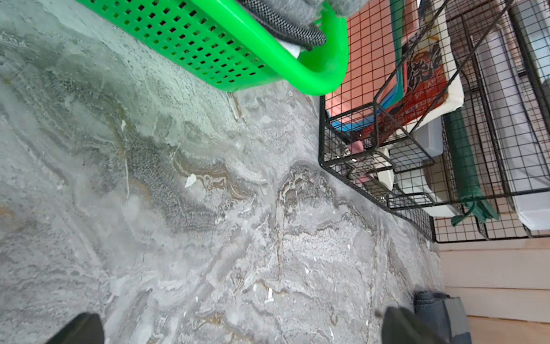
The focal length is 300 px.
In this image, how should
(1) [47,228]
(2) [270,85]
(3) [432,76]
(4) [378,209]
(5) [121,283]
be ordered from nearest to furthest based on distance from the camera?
(1) [47,228]
(5) [121,283]
(2) [270,85]
(3) [432,76]
(4) [378,209]

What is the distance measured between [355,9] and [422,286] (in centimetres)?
46.2

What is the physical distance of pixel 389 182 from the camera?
41.9cm

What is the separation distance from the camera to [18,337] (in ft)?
0.437

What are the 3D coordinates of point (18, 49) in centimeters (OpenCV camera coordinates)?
(-14.4, -6.4, 14.7)

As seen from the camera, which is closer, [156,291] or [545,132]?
[156,291]

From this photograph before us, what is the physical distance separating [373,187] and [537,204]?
0.643 feet

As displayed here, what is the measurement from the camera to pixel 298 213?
0.314 meters

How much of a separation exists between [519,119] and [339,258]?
0.301 metres

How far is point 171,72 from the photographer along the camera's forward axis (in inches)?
8.76

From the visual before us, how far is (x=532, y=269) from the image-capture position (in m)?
0.616

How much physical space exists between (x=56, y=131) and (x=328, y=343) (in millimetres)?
295

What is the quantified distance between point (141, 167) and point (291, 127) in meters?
0.182

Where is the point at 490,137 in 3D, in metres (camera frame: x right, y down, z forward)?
(0.284, -0.046, 0.428)

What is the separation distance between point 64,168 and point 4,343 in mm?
81

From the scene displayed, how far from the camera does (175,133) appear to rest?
8.54 inches

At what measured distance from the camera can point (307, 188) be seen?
333 millimetres

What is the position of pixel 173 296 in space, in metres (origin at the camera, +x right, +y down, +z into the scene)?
(-0.068, 0.077, 0.196)

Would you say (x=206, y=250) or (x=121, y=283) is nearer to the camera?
(x=121, y=283)

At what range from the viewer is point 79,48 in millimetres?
172

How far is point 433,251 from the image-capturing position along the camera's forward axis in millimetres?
609

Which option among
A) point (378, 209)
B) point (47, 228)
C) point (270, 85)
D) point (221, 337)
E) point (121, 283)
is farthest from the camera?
point (378, 209)

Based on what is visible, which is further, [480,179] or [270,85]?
[480,179]
